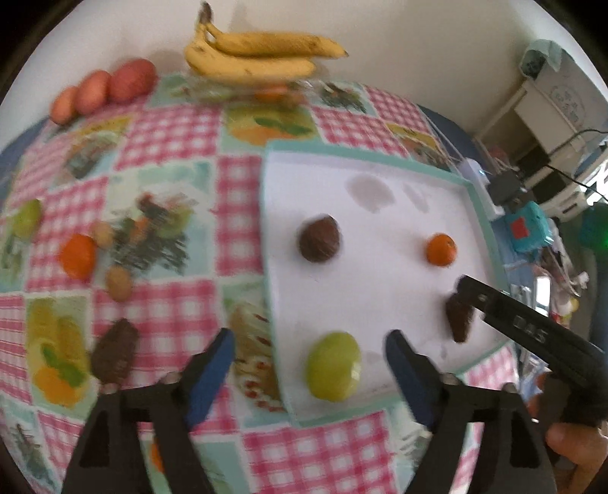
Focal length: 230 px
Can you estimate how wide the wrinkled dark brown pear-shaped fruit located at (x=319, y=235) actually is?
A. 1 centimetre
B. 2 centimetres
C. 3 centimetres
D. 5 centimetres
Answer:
C
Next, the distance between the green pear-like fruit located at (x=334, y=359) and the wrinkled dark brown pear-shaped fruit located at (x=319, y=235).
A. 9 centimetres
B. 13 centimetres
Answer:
A
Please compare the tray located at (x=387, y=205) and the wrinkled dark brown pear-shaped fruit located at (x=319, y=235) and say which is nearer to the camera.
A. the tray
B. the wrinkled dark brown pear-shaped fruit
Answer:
B
